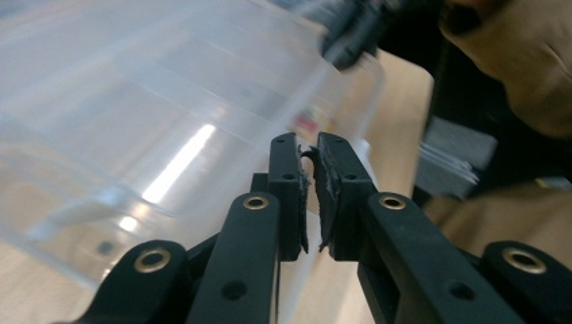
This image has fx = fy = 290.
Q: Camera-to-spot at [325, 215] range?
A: 3.8 in
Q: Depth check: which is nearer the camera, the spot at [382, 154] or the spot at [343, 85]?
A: The spot at [382, 154]
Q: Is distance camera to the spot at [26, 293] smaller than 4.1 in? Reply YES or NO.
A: NO
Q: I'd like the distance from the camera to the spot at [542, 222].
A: 11.7 in
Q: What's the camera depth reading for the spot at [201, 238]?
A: 10.8 in
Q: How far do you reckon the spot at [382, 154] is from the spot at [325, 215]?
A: 12.4 in
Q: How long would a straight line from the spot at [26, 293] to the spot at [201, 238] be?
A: 5.3 in
